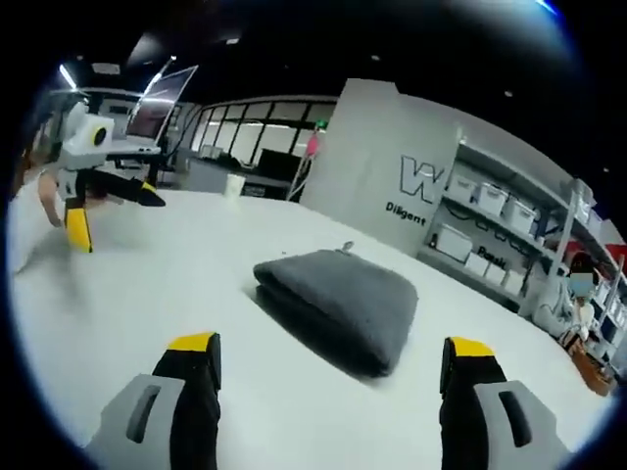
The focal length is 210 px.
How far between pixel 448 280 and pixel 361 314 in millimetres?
674

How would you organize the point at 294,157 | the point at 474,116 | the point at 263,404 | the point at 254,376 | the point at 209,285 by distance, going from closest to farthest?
the point at 263,404 < the point at 254,376 < the point at 209,285 < the point at 474,116 < the point at 294,157

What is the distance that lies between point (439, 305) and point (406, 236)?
7.059 feet

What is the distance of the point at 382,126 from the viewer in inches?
91.80

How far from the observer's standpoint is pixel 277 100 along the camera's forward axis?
3.645 metres

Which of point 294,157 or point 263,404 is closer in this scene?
point 263,404

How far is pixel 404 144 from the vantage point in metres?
2.308

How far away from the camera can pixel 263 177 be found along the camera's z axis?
2.388m

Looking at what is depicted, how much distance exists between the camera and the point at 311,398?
13.5 centimetres

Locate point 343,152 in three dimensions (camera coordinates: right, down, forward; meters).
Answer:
(0.240, -1.224, 2.557)

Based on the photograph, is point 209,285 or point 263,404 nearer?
point 263,404

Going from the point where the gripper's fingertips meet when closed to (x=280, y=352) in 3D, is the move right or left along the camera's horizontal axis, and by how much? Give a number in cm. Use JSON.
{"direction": "left", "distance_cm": 5.3}

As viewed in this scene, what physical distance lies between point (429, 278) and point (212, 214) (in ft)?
2.242

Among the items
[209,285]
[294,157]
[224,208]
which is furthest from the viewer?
[294,157]

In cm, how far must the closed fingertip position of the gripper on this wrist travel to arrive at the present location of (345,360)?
9.1

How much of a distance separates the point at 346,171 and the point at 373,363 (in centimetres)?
266.1

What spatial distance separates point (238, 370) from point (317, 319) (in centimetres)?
9.3

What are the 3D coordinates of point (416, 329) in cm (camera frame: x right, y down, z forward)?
(14.9, 13.9, 29.5)

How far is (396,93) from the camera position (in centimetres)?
214.1

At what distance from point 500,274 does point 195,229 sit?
2.478 metres

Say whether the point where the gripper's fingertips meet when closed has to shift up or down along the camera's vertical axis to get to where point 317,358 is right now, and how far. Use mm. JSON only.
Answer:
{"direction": "down", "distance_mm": 57}

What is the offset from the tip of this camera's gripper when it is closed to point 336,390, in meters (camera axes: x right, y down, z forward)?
(-0.001, 0.073, 0.023)

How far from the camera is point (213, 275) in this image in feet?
0.801

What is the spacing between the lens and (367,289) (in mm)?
240

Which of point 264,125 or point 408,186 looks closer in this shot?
point 408,186

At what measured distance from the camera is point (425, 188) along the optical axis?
2254mm

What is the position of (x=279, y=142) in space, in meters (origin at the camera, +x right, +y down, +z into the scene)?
(-0.921, -2.063, 3.765)
